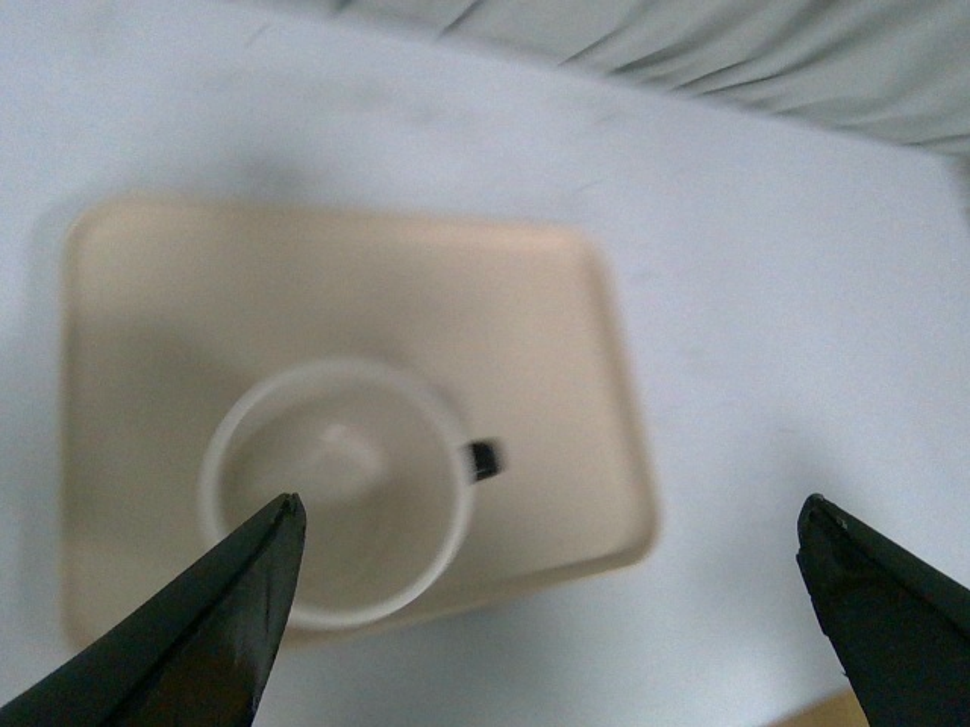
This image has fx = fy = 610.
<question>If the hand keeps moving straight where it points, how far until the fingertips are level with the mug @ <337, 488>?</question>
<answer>14.9 cm more.</answer>
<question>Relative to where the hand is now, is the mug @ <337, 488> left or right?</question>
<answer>Left, I think.</answer>
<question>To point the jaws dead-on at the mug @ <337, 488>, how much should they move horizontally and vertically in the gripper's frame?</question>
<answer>It's 8.1 cm to the left and 12.7 cm down in the gripper's frame.</answer>
